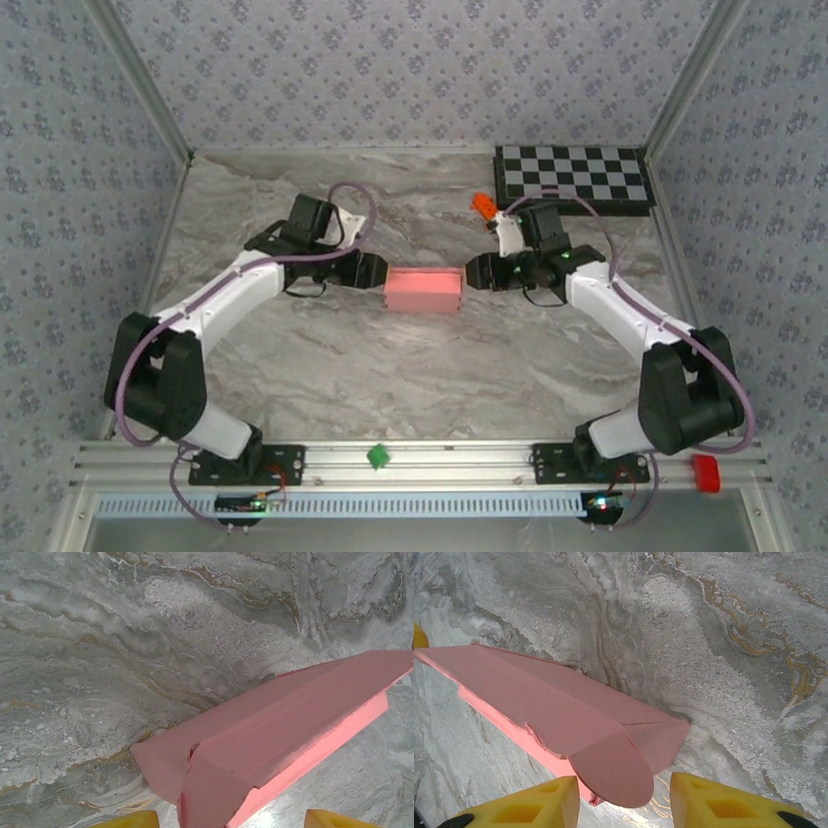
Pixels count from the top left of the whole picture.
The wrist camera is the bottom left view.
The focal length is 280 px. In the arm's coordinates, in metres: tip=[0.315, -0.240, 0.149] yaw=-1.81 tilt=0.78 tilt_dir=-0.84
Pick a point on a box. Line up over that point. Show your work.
Box: at (282, 741)
Going straight down, the gripper lands at: (214, 821)
Gap right in the image ≈ 0.028 m
Gap up in the image ≈ 0.030 m
Image right, in the arm's axes = (cos(yaw), sin(yaw)) = (cos(-1.81), sin(-1.81)) = (-0.237, -0.972)
Image up, in the arm's axes = (-sin(yaw), cos(yaw)) = (0.972, -0.237)
Move = gap right × image right + gap up × image up = 0.028 × (-0.237, -0.972) + 0.030 × (0.972, -0.237) = (0.023, -0.034) m
Goal = tip + move = (0.315, -0.240) + (0.023, -0.034) = (0.338, -0.274) m
Distance to move = √(0.023² + (-0.034)²) = 0.041 m
Lined up to begin with (within 0.02 m)? 0.041 ≥ 0.02, so no
